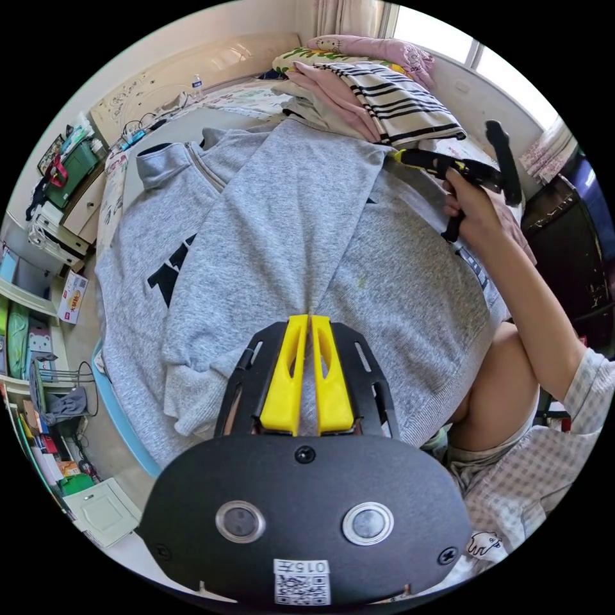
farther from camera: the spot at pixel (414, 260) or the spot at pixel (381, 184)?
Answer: spot at pixel (381, 184)
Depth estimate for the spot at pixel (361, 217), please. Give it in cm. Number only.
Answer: 22.3
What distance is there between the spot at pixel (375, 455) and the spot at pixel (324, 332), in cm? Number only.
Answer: 7.3
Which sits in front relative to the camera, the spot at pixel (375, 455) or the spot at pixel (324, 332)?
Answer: spot at pixel (375, 455)
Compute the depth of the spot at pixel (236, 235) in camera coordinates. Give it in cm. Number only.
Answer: 20.9
